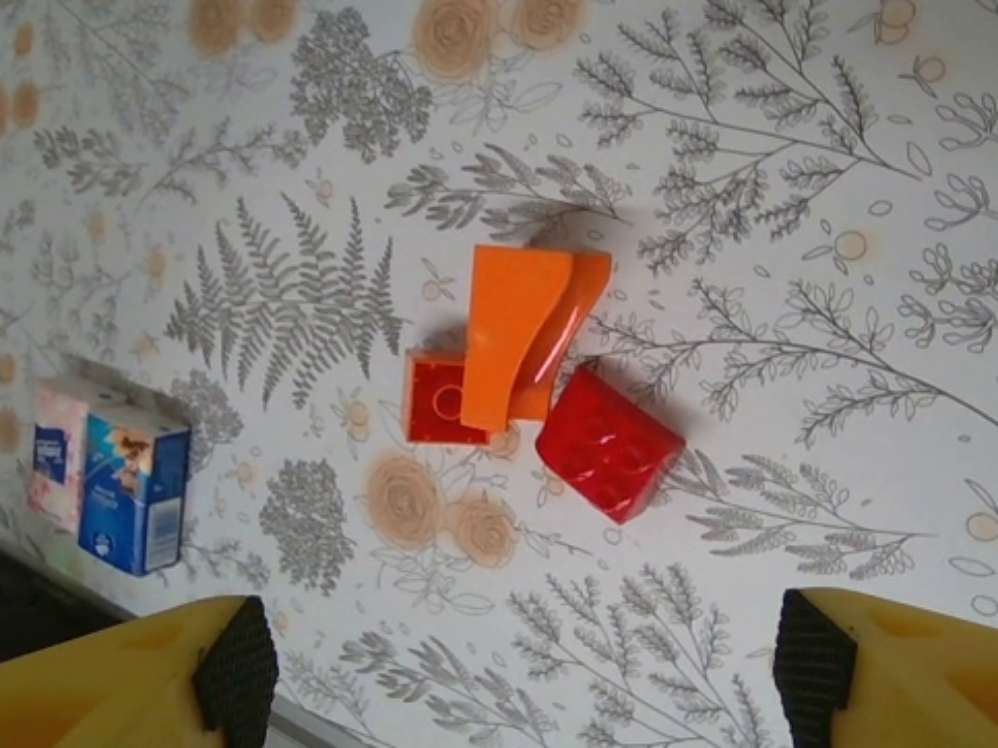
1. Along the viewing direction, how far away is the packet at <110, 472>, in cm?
40.2 cm.
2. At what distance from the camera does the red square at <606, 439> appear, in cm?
26.9 cm.
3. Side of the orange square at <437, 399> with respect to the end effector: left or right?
Left.
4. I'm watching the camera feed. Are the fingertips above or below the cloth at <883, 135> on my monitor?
Below.
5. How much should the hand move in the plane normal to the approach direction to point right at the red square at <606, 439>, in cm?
Right by 3.0 cm / down by 7.7 cm.
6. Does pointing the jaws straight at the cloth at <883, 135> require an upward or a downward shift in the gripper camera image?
Up.
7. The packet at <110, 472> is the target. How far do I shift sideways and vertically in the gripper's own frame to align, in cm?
Left by 20.3 cm / down by 16.6 cm.
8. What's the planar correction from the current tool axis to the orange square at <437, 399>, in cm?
Left by 2.9 cm / down by 8.1 cm.
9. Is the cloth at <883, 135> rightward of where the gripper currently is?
Yes.
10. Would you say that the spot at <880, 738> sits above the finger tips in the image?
No.
